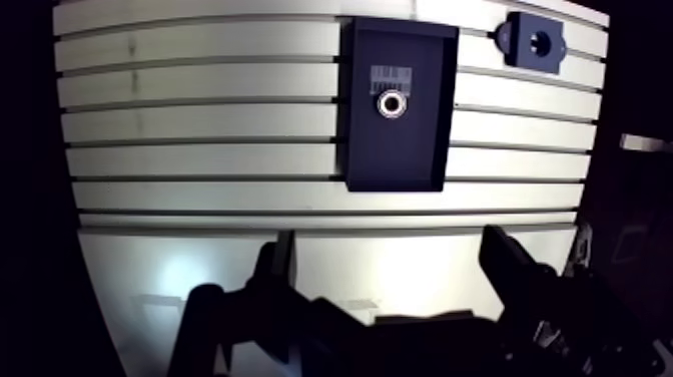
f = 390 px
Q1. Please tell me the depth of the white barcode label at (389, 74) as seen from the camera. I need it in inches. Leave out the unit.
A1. 17.4

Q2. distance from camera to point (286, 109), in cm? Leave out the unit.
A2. 45.7

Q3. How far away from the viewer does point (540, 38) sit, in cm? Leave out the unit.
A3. 42.9

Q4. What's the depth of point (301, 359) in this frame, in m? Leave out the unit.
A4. 0.105

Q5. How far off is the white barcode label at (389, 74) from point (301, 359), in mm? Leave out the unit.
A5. 395

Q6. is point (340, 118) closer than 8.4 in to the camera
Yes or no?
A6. no

